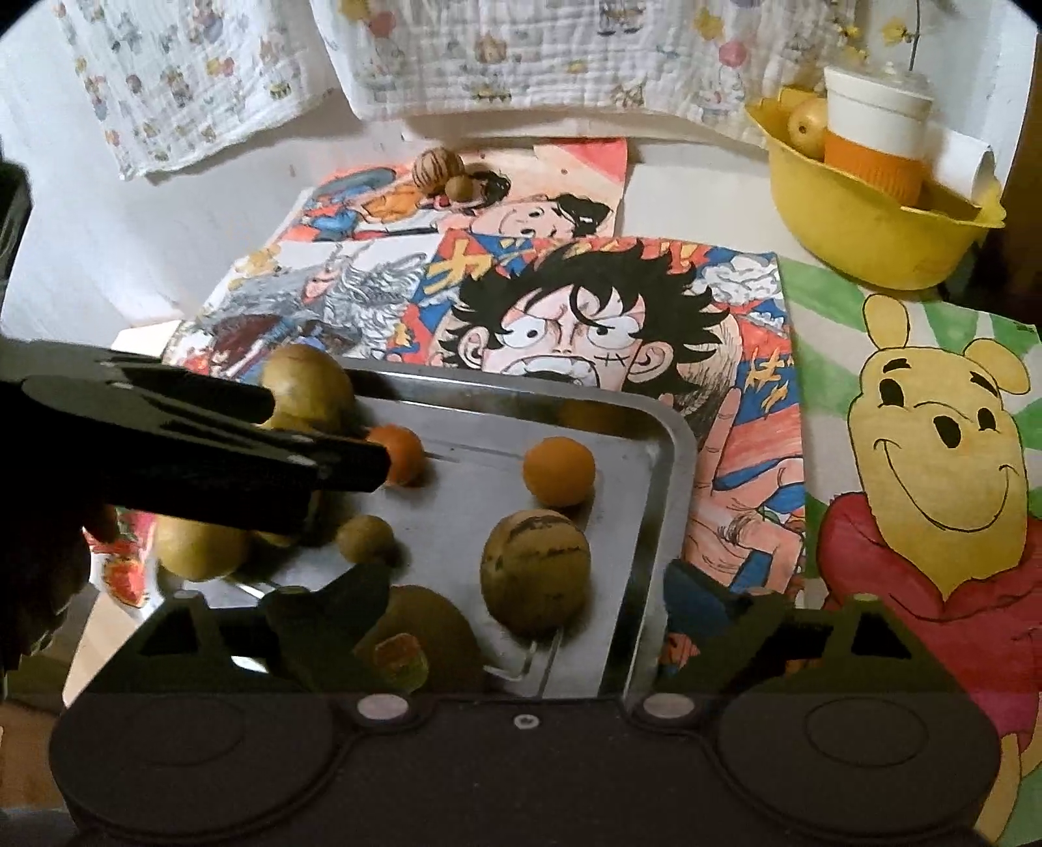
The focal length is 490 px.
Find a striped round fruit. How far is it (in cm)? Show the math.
Pixel: (536, 571)
Endpoints: (479, 575), (590, 575)
Size in the image = 590 - 479 = 111 px
Physical size ≈ 4.6 cm
Distance from the camera = focal length * physical size / size in the image = 490 * 4.6 / 111 = 20.3 cm
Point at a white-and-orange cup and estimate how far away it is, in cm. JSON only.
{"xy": [873, 129], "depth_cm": 20.9}
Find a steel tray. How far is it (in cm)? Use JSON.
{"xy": [658, 455], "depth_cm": 24.9}
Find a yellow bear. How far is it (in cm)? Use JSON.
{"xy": [937, 455], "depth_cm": 21.8}
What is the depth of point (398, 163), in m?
0.50
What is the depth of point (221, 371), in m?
0.35
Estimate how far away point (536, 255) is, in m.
0.36
